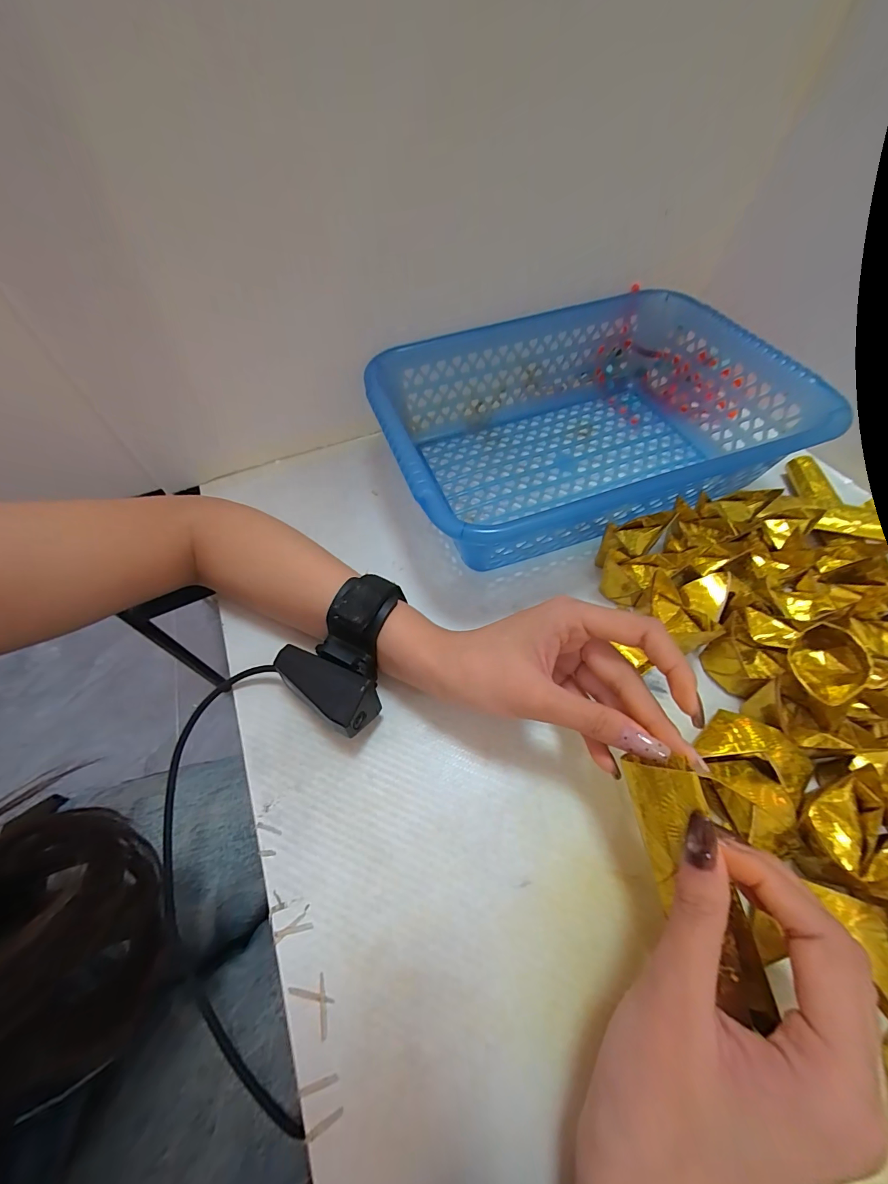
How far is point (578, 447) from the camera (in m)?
0.32
